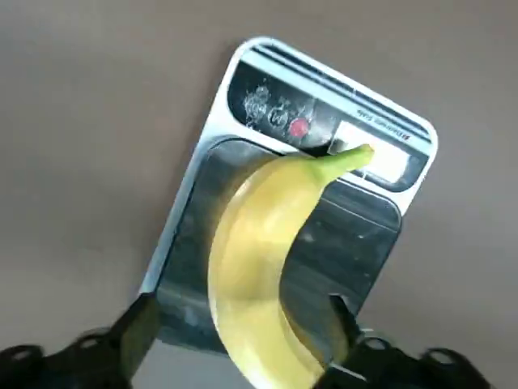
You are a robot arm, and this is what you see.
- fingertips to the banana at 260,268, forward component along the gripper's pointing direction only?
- 1.4 centimeters.
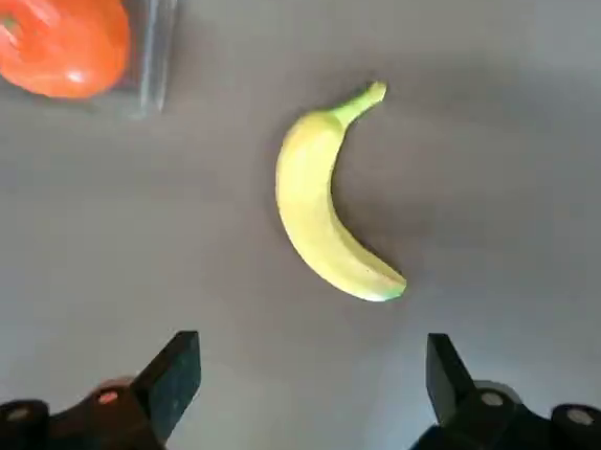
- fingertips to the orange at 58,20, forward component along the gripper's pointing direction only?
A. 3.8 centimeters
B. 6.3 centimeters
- B
